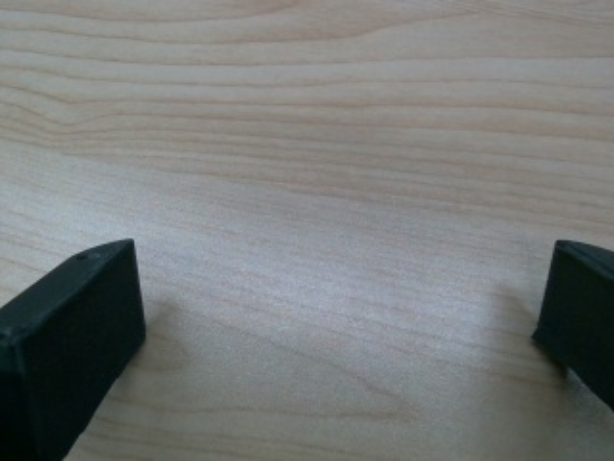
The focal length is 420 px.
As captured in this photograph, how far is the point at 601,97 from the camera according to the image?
0.428 ft

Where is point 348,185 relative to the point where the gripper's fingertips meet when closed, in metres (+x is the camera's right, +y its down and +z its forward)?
(0.003, -0.019, 0.003)

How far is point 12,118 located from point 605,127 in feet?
0.590

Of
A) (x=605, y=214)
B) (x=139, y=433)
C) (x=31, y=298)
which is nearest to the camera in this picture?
(x=31, y=298)

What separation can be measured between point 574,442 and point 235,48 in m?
0.142

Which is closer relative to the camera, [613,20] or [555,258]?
[555,258]

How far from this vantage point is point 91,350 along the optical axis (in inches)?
2.65

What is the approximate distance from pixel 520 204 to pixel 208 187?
8.5 cm

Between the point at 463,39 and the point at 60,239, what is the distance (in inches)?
5.51

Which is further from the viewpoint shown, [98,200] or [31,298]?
[98,200]

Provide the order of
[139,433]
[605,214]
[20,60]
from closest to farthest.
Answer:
[139,433], [605,214], [20,60]

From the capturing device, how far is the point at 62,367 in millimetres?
61

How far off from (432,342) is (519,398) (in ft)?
0.069

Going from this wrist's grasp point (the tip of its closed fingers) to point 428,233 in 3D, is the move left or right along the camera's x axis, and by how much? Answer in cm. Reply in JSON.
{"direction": "right", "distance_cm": 2.3}

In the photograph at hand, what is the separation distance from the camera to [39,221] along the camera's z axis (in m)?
0.110

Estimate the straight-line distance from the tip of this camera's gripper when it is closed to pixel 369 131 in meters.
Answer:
0.039

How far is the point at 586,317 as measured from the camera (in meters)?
0.073

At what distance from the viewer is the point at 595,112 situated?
0.128 m

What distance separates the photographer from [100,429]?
0.088 m

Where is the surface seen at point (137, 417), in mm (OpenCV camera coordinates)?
(-36, 40, 89)

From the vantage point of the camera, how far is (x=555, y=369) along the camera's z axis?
9.3 cm

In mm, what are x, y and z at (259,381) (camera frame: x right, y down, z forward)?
(-10, 33, 92)

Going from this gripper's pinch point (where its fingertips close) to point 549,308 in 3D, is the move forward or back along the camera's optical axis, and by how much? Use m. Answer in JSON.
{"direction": "back", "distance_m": 0.030}

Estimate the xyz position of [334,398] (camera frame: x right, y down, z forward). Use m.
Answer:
(0.006, 0.036, 0.090)

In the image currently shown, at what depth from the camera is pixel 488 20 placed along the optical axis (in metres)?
0.147

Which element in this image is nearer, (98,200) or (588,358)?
(588,358)

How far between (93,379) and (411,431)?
6.3 centimetres
